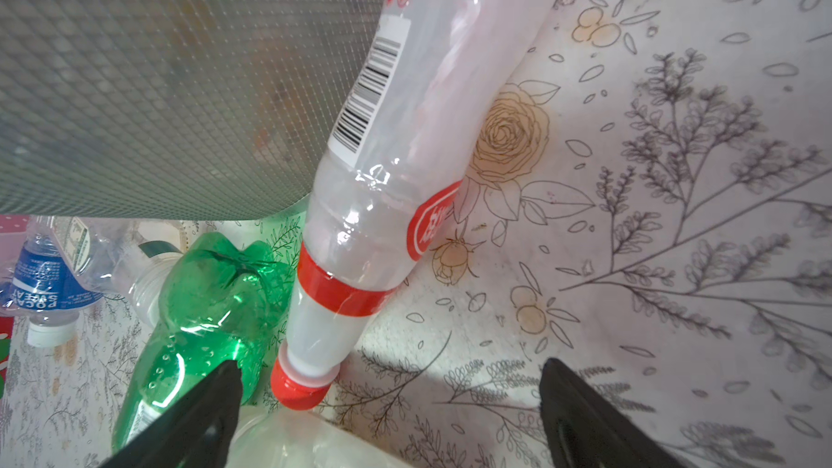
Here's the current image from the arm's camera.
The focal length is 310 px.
1. L/R offset to the green bottle located at (203, 297) from the tips? Answer in inches. Roughly is fine. Spell it out.
four inches left
2. Fingertip proximity: the bin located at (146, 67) or the red-capped bottle located at (409, 162)?
the red-capped bottle
3. What's the range from the camera to the green bottle located at (203, 297)? Answer in inches. Roughly is fine. Spell it out.
six inches
